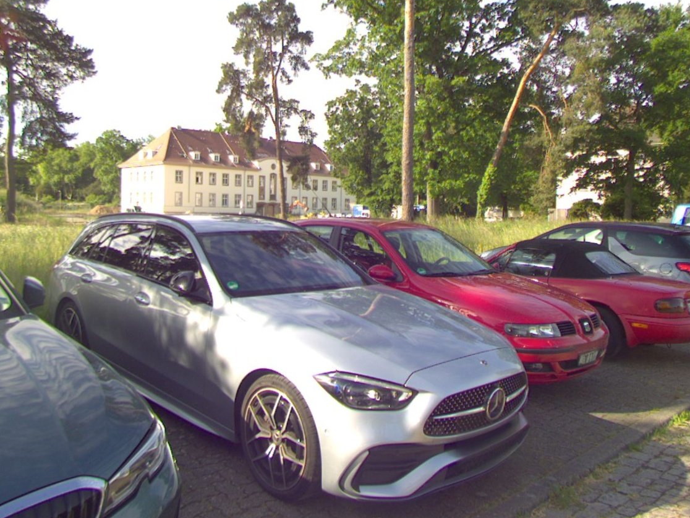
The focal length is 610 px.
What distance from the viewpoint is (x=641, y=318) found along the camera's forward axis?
22.3 feet

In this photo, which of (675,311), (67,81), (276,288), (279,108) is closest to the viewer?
(276,288)

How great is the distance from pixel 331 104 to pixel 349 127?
464 centimetres

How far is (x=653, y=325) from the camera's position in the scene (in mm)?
6670

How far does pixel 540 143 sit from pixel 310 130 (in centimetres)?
2187

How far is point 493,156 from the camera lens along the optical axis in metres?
47.0

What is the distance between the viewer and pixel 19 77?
136 feet

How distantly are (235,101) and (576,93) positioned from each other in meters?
29.8

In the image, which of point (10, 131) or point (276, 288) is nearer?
point (276, 288)

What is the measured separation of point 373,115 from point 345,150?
625cm

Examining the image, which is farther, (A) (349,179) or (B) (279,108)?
(A) (349,179)

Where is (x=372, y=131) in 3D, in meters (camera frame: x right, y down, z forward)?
(3.40, -15.57, 77.48)

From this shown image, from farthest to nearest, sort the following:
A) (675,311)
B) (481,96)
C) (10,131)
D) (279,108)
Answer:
(279,108) → (481,96) → (10,131) → (675,311)

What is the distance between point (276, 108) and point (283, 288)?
54.9 meters

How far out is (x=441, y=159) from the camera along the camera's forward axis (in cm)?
4869

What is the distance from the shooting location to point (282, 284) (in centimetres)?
418

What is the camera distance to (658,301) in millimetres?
6732

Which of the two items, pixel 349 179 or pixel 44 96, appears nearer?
pixel 44 96

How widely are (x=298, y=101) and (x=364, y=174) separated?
20.4 meters

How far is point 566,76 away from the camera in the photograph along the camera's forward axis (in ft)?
150

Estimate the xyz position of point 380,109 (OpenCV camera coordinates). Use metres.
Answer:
(4.10, -17.12, 72.78)

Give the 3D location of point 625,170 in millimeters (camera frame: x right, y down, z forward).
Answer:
(23628, -7311, 54104)

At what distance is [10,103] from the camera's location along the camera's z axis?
41055 mm
